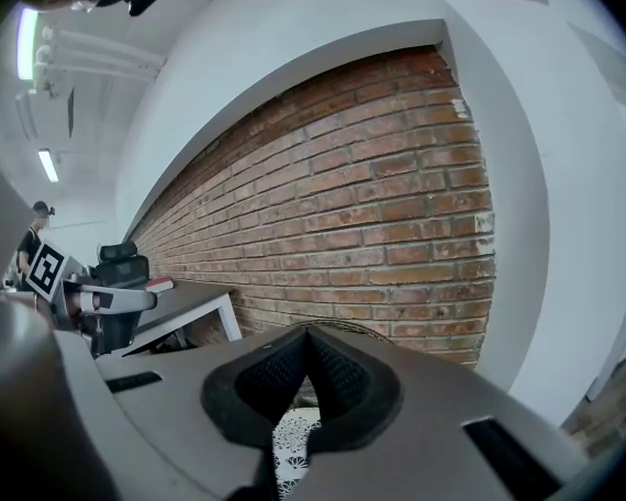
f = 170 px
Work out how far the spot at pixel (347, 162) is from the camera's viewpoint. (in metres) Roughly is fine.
It's roughly 0.43 metres from the lens.
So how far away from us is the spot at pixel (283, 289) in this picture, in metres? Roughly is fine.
I'd say 0.62 metres.
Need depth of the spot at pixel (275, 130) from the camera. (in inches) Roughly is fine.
Maybe 20 inches.
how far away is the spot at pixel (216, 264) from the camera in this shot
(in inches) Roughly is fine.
31 inches.
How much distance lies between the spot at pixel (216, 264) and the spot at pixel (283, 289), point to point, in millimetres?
I get 433 millimetres.
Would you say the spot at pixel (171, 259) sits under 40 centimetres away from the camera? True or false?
false
